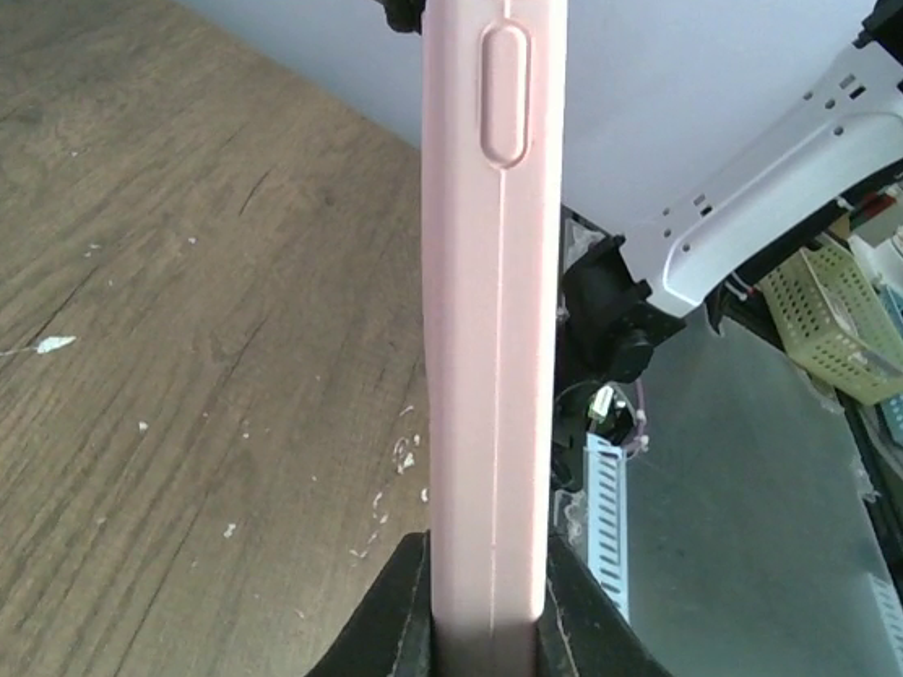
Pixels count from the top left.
[request] Estimate the sideways and vertical offset of the soft pink silicone phone case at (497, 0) from the gripper's line of sight. Answer in a sentence.
[reply] 0.001 m to the right and 0.075 m up should do it.
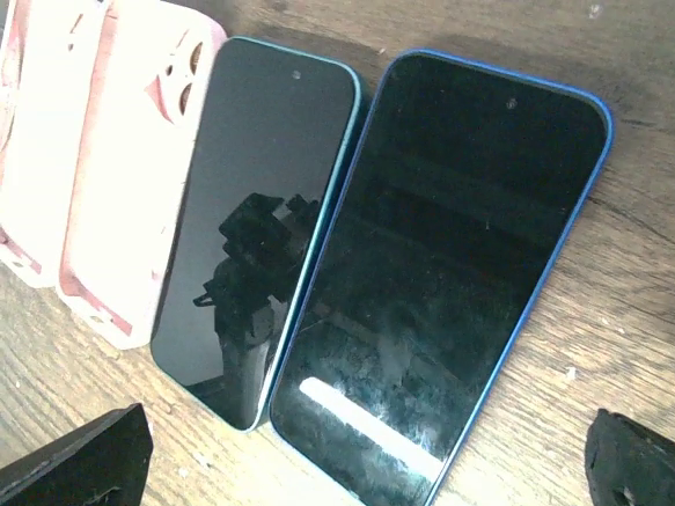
[request] Estimate the sideways and vertical offset of the pink cased phone at (153, 70) from the gripper's line of sight. Answer in a sentence.
[reply] 0.100 m to the left and 0.071 m up should do it.
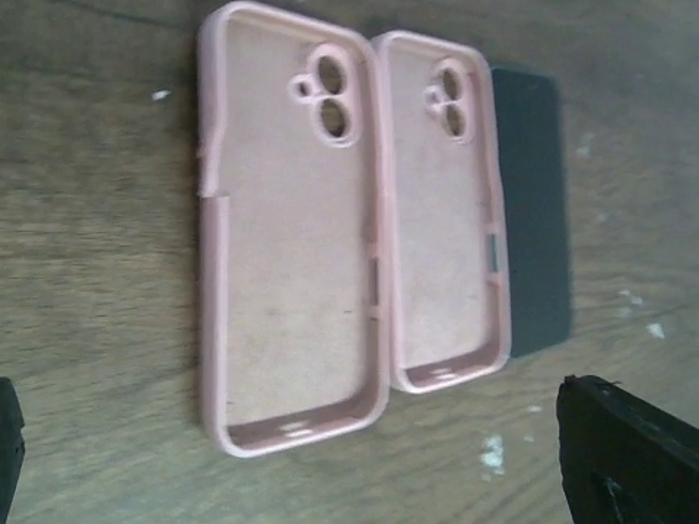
[request] Estimate the sideways and vertical offset of the pink phone case at (292, 126) from the gripper's line of sight. Answer in a sentence.
[reply] 0.003 m to the right and 0.008 m up should do it.
